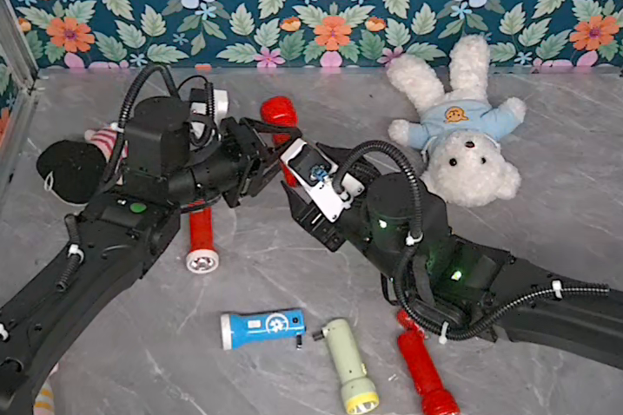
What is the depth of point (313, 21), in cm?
117.6
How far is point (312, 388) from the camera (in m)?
0.854
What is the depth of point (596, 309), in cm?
51.4
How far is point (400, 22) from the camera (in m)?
1.184
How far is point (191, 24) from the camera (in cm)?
117.8
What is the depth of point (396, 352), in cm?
87.8
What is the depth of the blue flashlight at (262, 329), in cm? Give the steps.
Physical size ~ 12.0 cm
Edge pixels: (218, 329), (305, 329)
Size in pixels = 305 - 218 = 87 px
Focal length ~ 640 px
Distance = focal length * physical size / size in pixels = 640 * 12.0 / 87 = 88.3 cm
